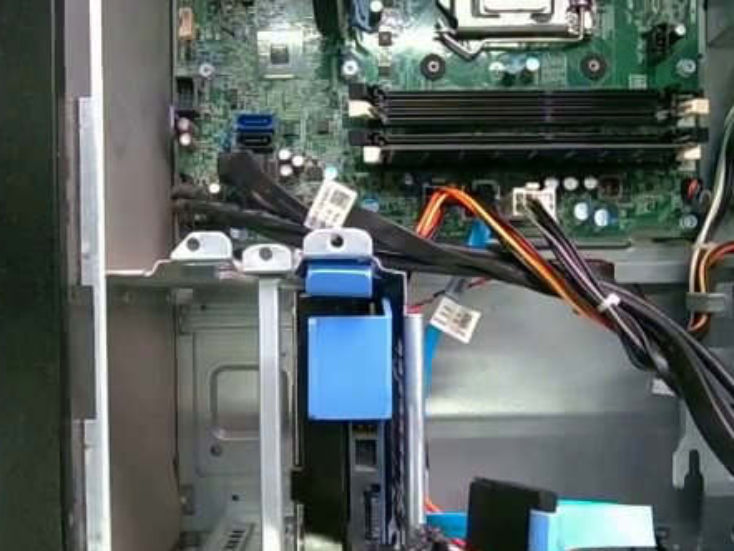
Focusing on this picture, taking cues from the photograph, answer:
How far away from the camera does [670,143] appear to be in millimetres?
294

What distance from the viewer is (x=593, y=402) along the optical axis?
1.062ft

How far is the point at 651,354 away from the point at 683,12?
17.4 cm

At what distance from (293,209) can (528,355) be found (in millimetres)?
148

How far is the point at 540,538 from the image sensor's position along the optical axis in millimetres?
108

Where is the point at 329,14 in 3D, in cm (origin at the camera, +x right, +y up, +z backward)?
(-1.5, 10.4, -26.7)

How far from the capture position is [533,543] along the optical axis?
10.9cm

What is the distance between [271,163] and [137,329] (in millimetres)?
98

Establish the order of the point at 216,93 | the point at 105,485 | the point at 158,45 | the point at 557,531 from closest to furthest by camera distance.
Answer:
the point at 557,531
the point at 105,485
the point at 158,45
the point at 216,93

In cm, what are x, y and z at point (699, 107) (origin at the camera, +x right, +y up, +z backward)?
(14.6, 7.4, -29.4)

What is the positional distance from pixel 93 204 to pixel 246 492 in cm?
20.0

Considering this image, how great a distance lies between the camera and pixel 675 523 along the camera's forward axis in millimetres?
321

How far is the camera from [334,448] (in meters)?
0.167

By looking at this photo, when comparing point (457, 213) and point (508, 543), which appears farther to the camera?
point (457, 213)

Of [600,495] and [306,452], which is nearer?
[306,452]

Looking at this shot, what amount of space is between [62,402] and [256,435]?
0.576 feet

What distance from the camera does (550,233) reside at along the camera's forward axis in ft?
0.867

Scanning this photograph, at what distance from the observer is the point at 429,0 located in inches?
12.30

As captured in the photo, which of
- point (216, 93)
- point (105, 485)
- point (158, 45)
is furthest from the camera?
point (216, 93)

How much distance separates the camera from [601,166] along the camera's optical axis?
0.308 meters

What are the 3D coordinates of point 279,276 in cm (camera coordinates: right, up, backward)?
(-2.2, 0.0, -16.7)

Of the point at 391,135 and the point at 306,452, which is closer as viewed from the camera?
the point at 306,452

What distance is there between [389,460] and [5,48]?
0.135 m
